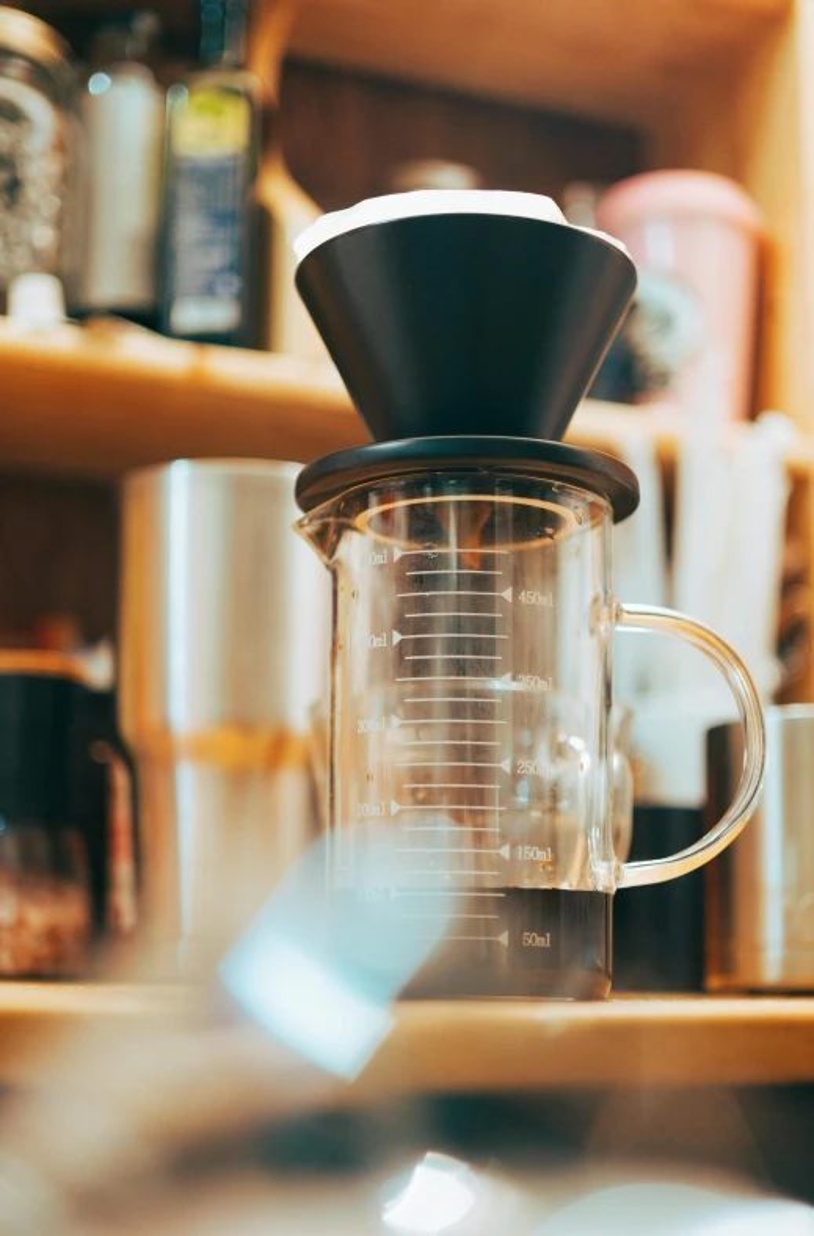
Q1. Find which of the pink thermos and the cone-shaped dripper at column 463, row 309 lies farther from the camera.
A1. Looks like the pink thermos.

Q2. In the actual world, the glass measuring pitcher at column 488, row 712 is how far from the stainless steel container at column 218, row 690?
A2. That's roughly 14.5 cm.

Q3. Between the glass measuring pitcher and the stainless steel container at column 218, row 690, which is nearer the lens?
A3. The glass measuring pitcher is closest.

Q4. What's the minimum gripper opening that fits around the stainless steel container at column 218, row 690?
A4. Probably around 6.8 cm.

